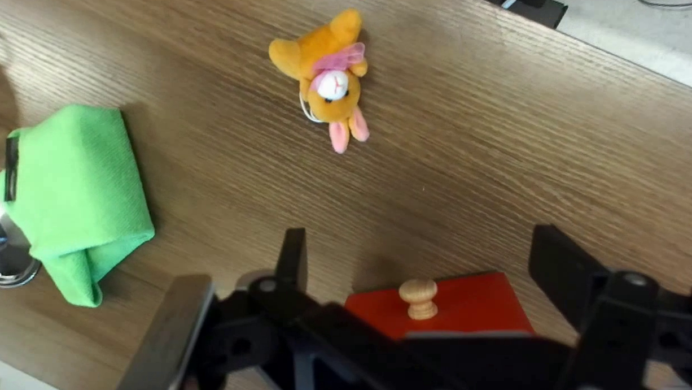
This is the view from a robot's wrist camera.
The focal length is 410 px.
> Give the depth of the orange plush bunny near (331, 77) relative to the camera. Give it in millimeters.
256 millimeters
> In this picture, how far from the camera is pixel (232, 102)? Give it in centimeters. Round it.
30 centimeters
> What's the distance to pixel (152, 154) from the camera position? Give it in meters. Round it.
0.33 meters
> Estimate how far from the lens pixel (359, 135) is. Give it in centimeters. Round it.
28 centimeters
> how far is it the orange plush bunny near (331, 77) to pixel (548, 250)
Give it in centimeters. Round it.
16 centimeters
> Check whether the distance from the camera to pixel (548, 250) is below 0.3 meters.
yes
